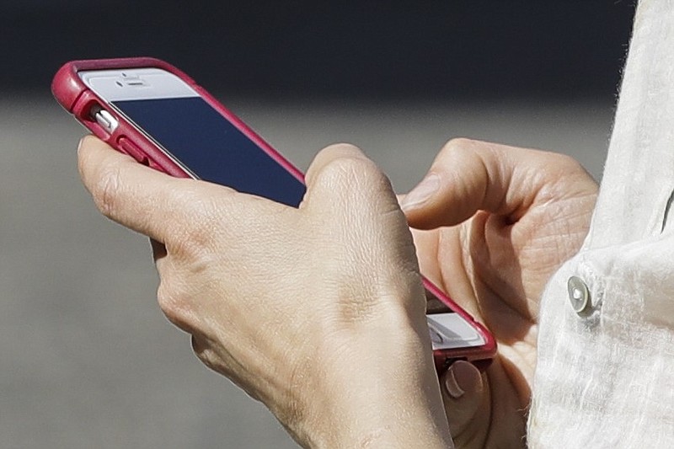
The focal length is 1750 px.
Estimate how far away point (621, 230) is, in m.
0.37
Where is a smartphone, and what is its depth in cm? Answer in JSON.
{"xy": [220, 156], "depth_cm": 46.4}
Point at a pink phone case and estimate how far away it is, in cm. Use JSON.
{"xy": [163, 162], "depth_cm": 44.4}
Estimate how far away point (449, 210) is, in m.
0.51
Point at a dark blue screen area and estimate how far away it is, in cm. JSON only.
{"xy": [213, 147], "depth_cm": 46.5}
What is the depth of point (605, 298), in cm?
35.8
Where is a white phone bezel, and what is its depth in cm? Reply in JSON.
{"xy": [179, 88], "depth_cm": 48.7}
